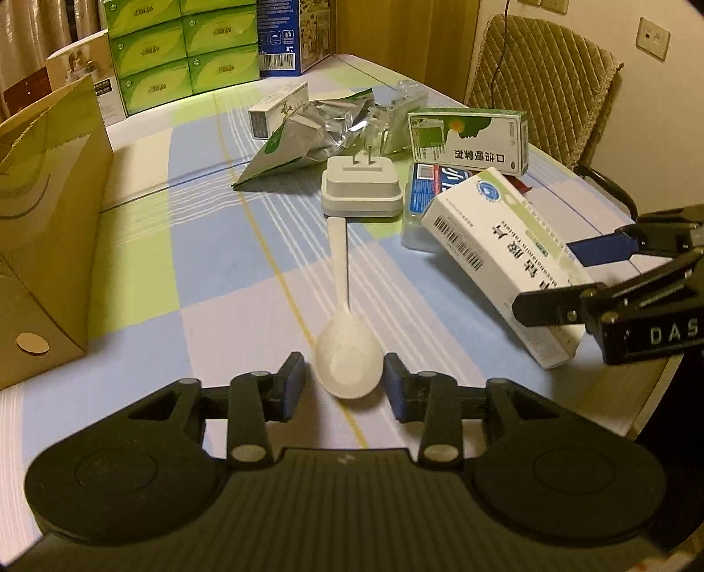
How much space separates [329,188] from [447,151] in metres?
0.13

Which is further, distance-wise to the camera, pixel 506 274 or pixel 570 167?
pixel 570 167

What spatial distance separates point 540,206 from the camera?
28.3cm

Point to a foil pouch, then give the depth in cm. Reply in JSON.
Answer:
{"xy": [317, 132], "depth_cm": 29.1}

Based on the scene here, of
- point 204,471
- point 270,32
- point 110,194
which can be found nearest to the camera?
point 204,471

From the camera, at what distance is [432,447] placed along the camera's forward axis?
0.202 ft

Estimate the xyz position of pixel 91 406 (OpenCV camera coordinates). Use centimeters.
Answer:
(-15.5, 7.8, 14.4)

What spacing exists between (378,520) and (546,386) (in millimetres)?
167

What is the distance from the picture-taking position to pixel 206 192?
0.29 m

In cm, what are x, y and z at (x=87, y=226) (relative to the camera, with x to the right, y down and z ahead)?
(-23.3, -4.7, 22.6)

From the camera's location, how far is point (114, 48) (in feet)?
1.13

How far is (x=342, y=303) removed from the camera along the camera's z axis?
201mm

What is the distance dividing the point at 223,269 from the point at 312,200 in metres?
0.10

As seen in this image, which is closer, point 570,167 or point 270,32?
point 270,32

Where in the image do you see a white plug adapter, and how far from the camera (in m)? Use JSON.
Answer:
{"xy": [362, 187], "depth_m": 0.241}

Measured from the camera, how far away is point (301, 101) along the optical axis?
403 millimetres

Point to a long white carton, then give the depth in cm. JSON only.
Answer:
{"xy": [277, 110], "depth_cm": 34.9}

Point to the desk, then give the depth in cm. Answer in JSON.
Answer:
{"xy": [211, 282], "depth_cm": 21.3}

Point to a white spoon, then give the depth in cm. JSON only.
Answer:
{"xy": [346, 335], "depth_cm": 16.8}

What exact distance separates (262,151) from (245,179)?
34mm

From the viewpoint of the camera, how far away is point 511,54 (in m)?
0.67

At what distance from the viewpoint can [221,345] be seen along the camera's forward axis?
7.09 inches
